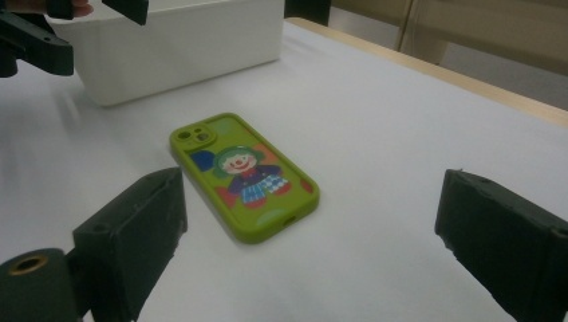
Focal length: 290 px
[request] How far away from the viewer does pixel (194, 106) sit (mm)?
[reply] 342 millimeters.
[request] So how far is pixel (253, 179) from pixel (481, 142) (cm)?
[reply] 23.7 centimeters.
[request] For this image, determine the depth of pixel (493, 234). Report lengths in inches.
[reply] 2.9 inches.
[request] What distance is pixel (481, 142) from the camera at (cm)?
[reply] 29.6 centimeters.
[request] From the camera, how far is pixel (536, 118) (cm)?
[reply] 33.2 centimeters.
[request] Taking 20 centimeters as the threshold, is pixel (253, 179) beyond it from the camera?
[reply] Yes.
